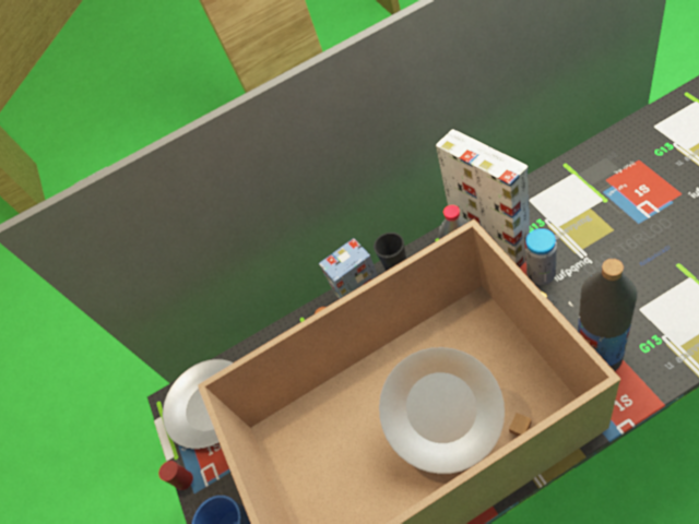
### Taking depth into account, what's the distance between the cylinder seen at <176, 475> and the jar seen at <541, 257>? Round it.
Straight line: 0.8 meters.

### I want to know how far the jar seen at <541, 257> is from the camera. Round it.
The camera is 1.2 meters from the jar seen at <541, 257>.

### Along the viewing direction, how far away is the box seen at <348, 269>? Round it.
1.3 meters.

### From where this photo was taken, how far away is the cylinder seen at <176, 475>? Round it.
Around 1.2 meters.

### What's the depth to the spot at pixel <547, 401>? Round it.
Approximately 1.2 meters.

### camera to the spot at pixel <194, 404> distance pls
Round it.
It's roughly 1.4 meters from the lens.

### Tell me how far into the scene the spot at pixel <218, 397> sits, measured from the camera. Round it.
It's roughly 1.2 meters from the lens.

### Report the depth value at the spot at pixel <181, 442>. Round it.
Around 1.3 meters.

